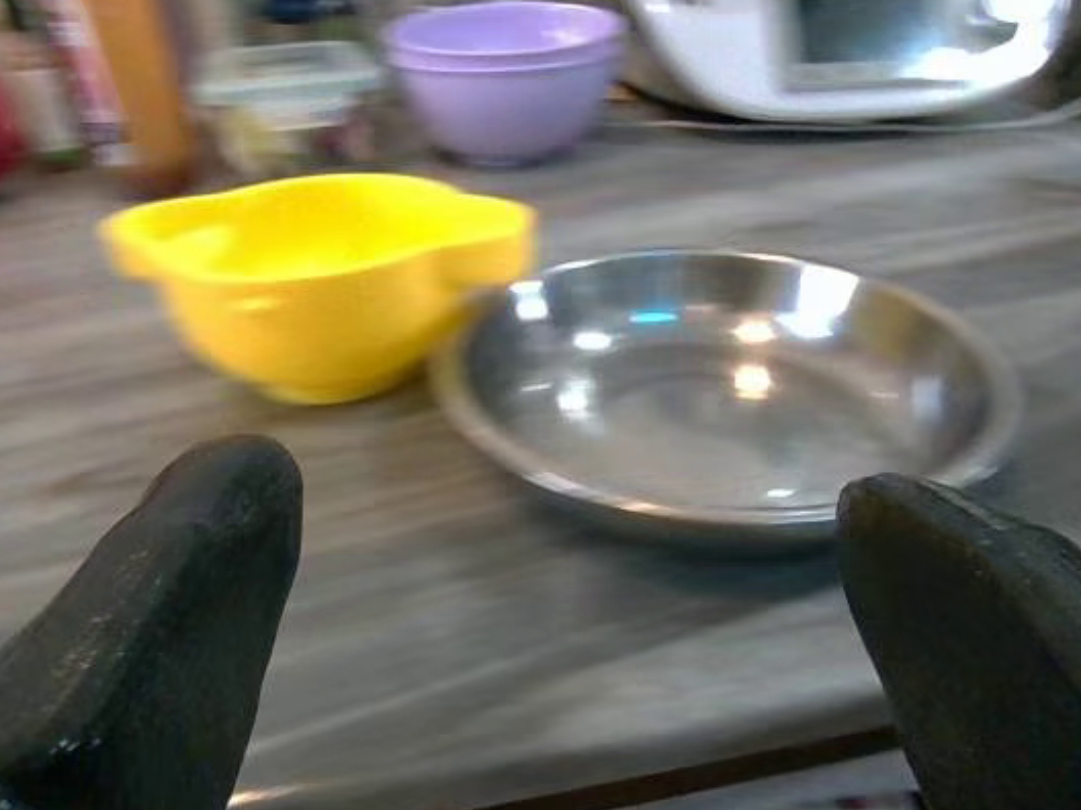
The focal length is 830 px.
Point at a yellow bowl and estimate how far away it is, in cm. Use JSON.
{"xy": [312, 287], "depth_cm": 23.9}
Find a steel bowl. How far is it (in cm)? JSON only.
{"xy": [690, 397], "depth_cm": 27.4}
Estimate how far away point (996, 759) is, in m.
0.071
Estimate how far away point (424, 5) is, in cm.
65.6
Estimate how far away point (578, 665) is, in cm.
18.9
